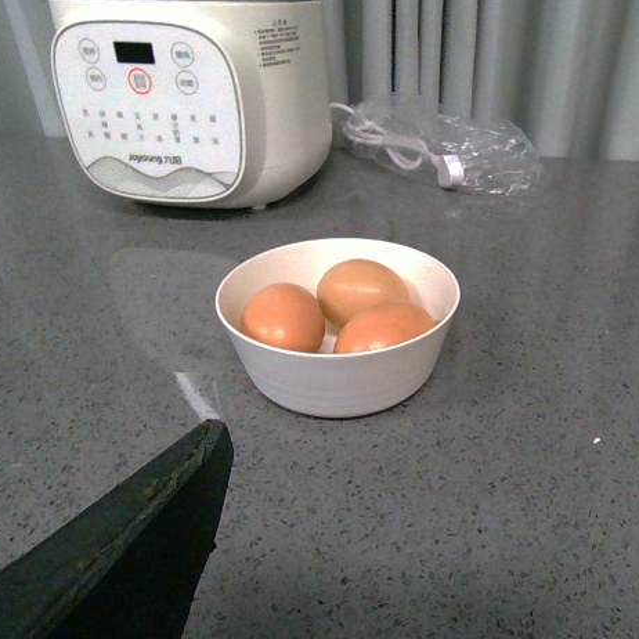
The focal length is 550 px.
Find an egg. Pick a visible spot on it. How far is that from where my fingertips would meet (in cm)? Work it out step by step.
Where the fingertips would meet: at (444, 437), depth ≈ 10.0 cm
Egg: at (281, 317), depth ≈ 25.9 cm
Forward = object depth − fingertip depth = 25.9 − 10.0 = 15.9 cm
Right of the fingertips ≈ -6.4 cm
Down from the fingertips ≈ -2.1 cm
Straight-line distance = √(forward² + right² + down²) = √(15.9² + (-6.4)² + (-2.1)²) = 17.3 cm
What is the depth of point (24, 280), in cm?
37.4
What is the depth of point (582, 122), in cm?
67.1
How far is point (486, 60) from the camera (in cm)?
62.3
